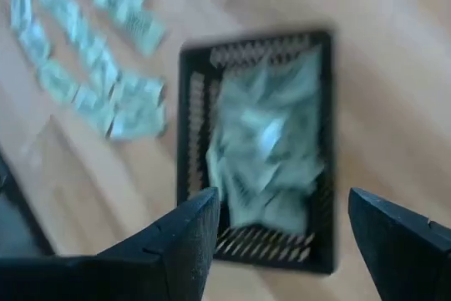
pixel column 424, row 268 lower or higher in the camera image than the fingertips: Lower
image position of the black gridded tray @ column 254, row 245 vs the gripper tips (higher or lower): Lower
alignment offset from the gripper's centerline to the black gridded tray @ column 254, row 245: Left by 1.7 cm and down by 8.1 cm
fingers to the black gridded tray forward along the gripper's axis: 6.9 cm
